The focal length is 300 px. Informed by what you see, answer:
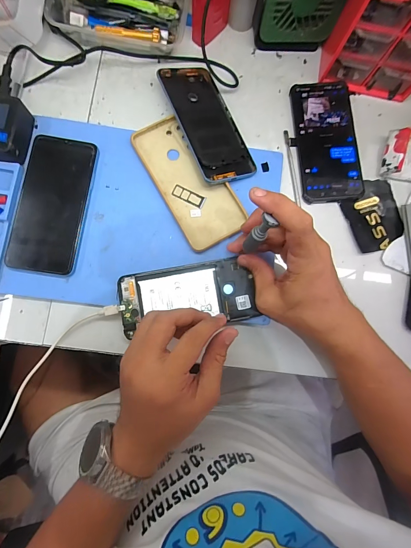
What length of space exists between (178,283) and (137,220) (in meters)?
0.093

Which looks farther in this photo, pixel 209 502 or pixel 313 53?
pixel 313 53

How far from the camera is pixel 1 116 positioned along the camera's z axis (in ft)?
1.083

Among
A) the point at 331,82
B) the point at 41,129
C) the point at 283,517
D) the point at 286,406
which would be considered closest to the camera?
the point at 283,517

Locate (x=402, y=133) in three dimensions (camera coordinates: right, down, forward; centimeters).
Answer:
(25.3, -18.1, 38.1)

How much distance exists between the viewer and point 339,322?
28.3 centimetres

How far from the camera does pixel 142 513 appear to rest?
31.1cm

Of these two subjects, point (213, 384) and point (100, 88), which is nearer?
point (213, 384)

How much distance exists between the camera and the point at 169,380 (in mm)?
235

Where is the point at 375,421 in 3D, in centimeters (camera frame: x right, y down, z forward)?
(17.6, 15.4, 30.7)

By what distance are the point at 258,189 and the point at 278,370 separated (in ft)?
0.699

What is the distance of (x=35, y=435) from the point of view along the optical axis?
0.495m

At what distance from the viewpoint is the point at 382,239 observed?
1.255 feet

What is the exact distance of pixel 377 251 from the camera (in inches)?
14.91

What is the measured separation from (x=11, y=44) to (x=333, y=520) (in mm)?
602

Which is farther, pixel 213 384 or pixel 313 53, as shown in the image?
pixel 313 53

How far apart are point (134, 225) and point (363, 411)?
32.6 centimetres

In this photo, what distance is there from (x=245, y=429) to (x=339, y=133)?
410 millimetres

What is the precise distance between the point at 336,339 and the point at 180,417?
161 mm

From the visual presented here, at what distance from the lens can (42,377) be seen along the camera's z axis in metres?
0.536

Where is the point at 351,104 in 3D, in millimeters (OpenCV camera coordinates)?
(201, -233, 406)

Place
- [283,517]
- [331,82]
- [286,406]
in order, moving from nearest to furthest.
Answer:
[283,517], [331,82], [286,406]

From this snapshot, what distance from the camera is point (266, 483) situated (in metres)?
0.292
